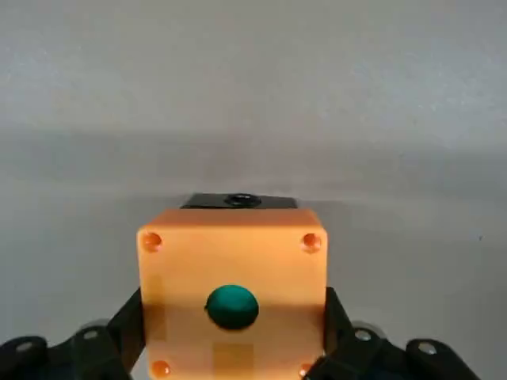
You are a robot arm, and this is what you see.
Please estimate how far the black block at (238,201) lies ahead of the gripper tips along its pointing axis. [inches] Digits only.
1.5

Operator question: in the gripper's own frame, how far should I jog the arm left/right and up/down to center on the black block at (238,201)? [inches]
left 0.1; up 1.7

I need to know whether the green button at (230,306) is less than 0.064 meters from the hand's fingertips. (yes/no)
yes

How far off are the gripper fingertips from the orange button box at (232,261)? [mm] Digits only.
37

